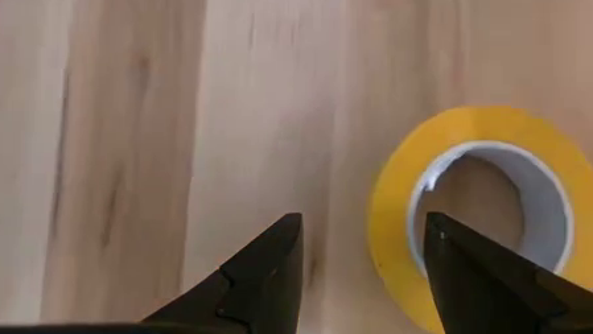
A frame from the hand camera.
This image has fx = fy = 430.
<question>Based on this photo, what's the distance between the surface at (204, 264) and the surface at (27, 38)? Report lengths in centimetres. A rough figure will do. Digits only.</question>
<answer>9</answer>
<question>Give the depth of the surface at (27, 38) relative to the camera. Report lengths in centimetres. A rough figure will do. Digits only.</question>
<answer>14</answer>
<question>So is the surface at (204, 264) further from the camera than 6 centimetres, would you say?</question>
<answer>Yes</answer>
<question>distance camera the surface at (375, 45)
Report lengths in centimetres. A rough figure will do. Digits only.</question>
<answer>13</answer>
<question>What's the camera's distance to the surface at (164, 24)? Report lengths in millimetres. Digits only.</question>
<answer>137</answer>
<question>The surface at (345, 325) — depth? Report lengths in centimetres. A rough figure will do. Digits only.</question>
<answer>13</answer>
